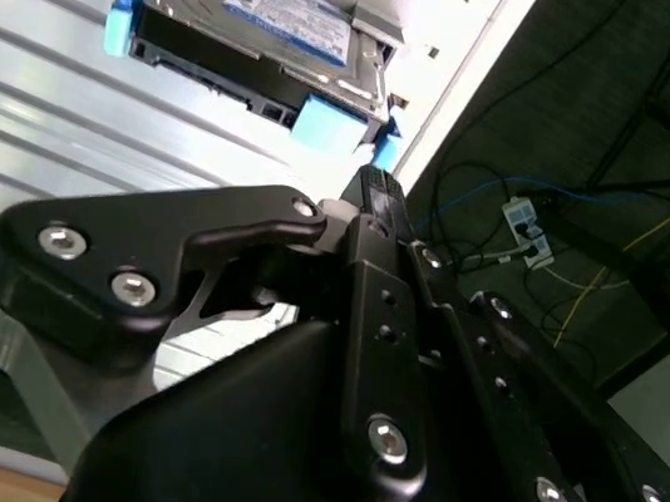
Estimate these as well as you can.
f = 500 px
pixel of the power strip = 526,225
